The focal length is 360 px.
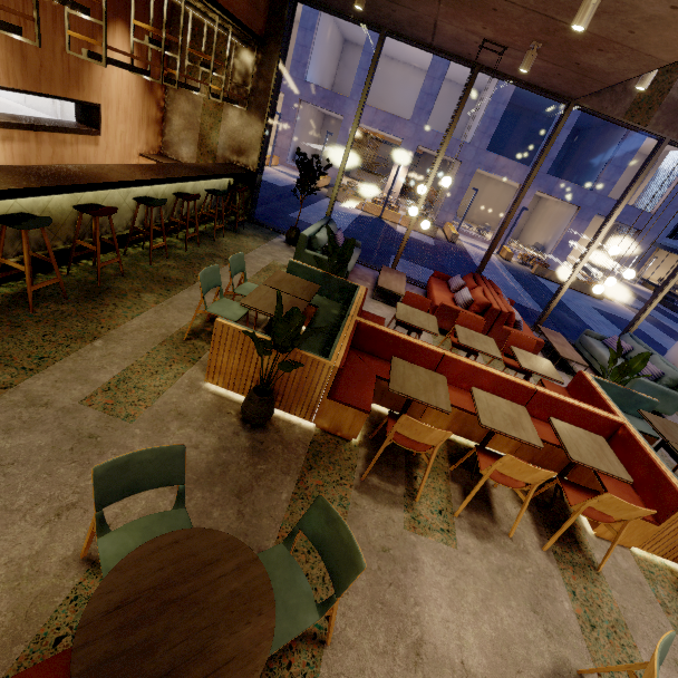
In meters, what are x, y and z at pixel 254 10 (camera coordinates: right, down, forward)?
(-1.60, -6.22, 6.81)

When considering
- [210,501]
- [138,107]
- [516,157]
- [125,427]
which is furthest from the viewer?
[516,157]

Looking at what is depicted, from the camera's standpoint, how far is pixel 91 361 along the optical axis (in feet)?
11.5

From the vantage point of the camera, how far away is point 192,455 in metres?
3.00

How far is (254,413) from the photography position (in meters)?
3.35

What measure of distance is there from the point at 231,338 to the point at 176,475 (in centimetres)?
158

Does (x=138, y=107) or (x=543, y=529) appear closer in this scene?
(x=543, y=529)

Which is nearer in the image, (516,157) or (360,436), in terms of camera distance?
(360,436)

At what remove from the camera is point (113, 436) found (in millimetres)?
2910

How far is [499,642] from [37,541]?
313 cm

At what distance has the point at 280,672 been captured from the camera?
6.59 feet

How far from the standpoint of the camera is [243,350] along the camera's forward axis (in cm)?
348

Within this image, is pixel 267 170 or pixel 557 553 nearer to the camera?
pixel 557 553

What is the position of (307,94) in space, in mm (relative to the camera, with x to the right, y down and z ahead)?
(-1990, -15280, 22385)

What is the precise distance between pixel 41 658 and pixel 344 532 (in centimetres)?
161

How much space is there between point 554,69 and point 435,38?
2.20 metres

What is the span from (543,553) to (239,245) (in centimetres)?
705

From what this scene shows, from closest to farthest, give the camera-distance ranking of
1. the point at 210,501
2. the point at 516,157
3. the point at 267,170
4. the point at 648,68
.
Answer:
the point at 210,501
the point at 648,68
the point at 267,170
the point at 516,157

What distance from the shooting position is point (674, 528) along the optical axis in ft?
11.5

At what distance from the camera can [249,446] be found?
326cm

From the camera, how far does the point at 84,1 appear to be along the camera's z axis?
19.0 ft

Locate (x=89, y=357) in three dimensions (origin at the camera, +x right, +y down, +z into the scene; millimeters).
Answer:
(-2480, 184, 3555)

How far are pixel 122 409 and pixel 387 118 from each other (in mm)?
24290
